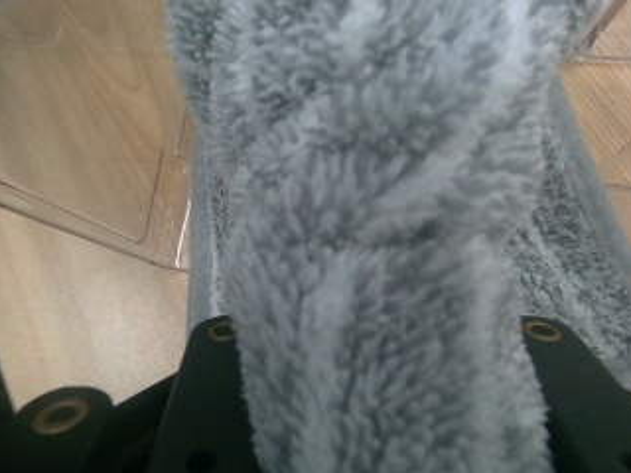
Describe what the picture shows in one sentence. A fluffy grey towel is bunched up between the black fingers of a gripper, with clear plastic pieces on a light wood-grain surface behind it.
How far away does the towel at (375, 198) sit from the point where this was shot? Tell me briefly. Around 0.06 meters.
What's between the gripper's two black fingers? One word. towel
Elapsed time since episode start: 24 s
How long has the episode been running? 24 s
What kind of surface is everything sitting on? light wood-grain surface
